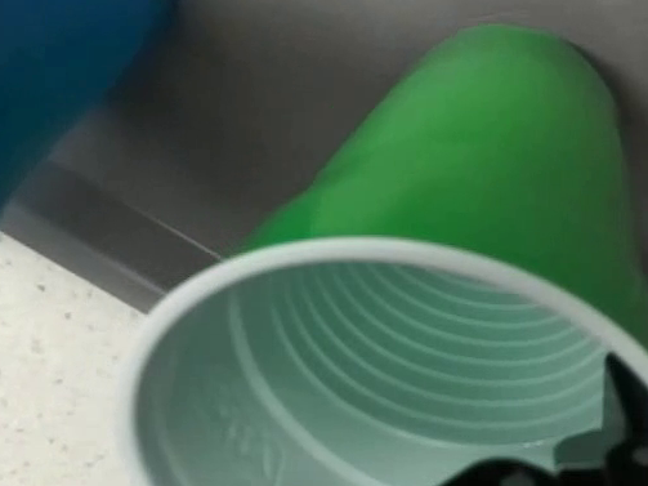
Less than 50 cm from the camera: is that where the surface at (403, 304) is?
Yes
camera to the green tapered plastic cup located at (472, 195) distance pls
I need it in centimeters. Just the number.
13.2
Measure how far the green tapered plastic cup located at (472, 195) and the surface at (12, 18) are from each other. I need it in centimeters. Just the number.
8.2
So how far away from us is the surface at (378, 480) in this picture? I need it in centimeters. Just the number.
18.5
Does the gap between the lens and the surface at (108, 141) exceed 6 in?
Yes
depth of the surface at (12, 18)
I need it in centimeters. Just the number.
16.5
